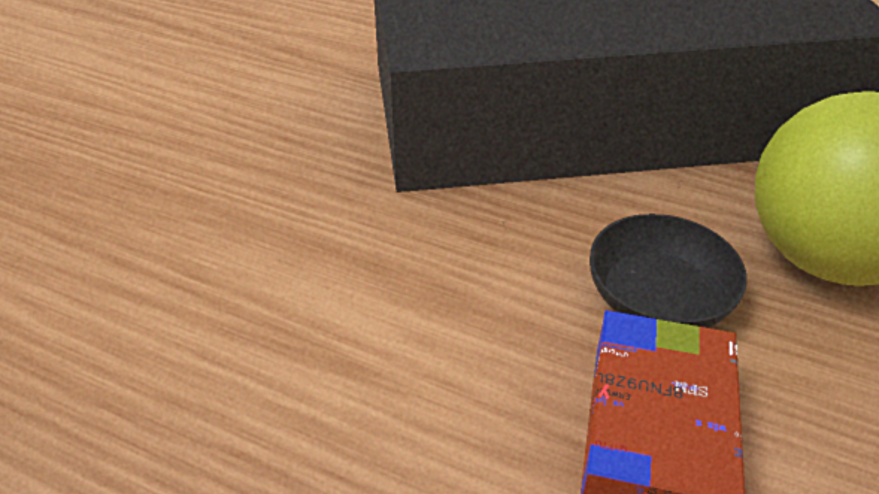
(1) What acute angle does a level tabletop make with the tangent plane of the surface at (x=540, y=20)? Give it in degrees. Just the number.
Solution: 0
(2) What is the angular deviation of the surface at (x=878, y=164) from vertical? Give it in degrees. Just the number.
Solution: 52
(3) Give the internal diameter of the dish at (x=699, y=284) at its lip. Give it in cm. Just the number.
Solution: 5
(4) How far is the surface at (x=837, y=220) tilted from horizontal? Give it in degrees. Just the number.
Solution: 76
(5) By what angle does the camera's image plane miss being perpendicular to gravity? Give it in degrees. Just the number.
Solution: 46
